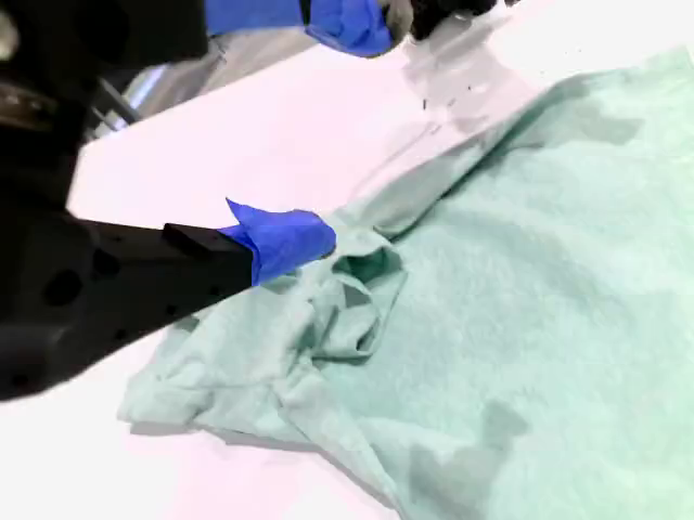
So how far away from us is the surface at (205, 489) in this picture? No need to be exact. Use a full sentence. Relative to the camera, the surface at (205, 489) sits at a depth of 20 cm.
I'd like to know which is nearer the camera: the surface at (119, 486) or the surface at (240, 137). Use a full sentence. When the surface at (119, 486) and the surface at (240, 137) are compared by distance to the camera, the closer is the surface at (119, 486).
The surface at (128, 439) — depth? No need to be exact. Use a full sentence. From where the picture was taken, the surface at (128, 439) is about 24 cm away.
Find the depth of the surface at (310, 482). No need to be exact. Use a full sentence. From the viewpoint of this photo, the surface at (310, 482) is 18 cm away.
